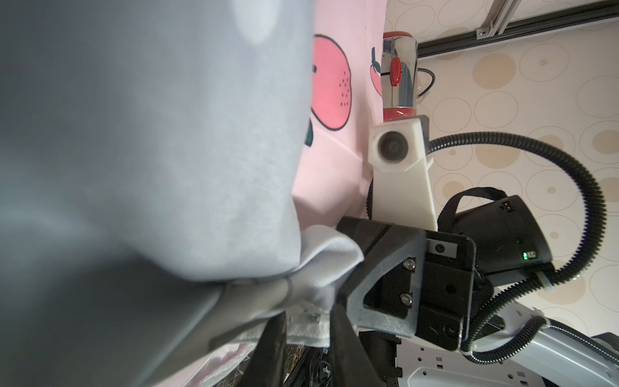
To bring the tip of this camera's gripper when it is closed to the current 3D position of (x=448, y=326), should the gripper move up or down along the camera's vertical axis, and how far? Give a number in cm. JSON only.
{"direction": "down", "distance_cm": 2.9}

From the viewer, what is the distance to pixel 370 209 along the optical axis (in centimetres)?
19.8

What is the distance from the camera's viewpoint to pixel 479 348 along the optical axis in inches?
9.17

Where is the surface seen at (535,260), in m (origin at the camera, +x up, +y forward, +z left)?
(-0.051, 0.175, -0.185)

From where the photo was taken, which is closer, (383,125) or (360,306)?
(360,306)

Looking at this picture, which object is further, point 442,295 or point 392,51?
point 392,51

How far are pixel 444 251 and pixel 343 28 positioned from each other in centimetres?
15.4

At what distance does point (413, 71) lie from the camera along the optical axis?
47.4cm

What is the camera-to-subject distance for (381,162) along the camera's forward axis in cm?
16.5

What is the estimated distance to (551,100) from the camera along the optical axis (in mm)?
595

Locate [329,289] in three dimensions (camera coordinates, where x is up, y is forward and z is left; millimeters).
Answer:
(-42, 100, -10)

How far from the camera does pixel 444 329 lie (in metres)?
0.14

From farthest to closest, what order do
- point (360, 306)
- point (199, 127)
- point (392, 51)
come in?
point (392, 51) > point (360, 306) > point (199, 127)

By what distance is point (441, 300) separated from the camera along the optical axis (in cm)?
14.4

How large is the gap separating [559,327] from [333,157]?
36.9 centimetres

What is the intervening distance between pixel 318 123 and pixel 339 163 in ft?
0.13

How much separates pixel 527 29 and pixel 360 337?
860 mm

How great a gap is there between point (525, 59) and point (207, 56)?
3.059ft

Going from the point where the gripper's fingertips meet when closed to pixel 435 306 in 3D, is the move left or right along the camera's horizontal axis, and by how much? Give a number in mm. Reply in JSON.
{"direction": "right", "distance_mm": 85}

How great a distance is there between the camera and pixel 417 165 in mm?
158

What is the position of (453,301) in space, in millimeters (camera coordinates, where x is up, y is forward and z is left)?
(-66, 140, -95)

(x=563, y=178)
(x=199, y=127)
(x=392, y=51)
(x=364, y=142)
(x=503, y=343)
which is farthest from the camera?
(x=563, y=178)

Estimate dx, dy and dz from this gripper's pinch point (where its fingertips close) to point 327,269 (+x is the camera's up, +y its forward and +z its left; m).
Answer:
(0.017, 0.005, -0.009)

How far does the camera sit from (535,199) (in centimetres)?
58.4

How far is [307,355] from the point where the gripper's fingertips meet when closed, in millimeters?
352

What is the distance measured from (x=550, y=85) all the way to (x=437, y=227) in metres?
0.78

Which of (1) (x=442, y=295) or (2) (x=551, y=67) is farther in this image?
(2) (x=551, y=67)
